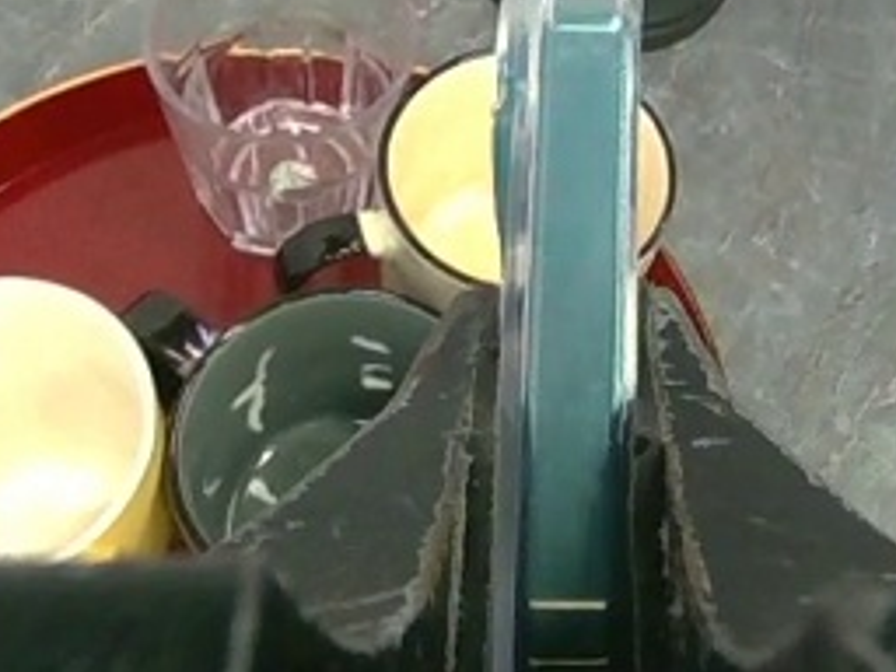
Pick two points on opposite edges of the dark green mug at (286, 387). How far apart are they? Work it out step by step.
Actual size ≈ 7.5 cm
Endpoints: (175, 489), (387, 295)
Apparent size = √((387 − 175)² + (489 − 295)²) = 287 px
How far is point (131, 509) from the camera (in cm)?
32.7
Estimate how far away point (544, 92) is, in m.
0.118
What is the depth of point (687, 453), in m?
0.098
